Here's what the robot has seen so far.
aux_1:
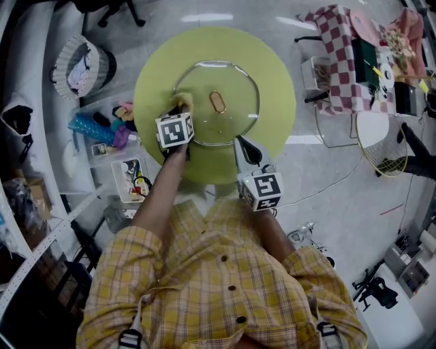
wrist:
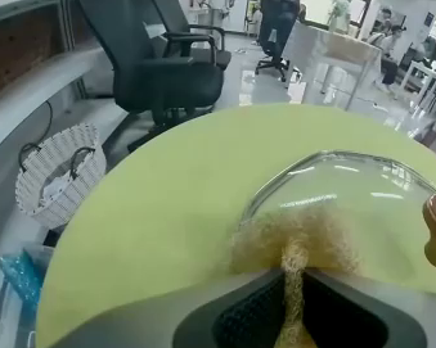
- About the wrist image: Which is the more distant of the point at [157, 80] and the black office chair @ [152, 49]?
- The black office chair @ [152, 49].
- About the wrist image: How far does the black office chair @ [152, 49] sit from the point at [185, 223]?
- 138.1cm.
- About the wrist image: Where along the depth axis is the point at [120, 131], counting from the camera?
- 154.3cm.
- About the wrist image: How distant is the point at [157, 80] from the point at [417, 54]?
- 588.3cm.
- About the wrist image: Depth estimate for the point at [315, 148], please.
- 22.0cm.
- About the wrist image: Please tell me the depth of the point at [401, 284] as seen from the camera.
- 9.9cm.
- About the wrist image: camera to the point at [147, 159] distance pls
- 21.5cm.
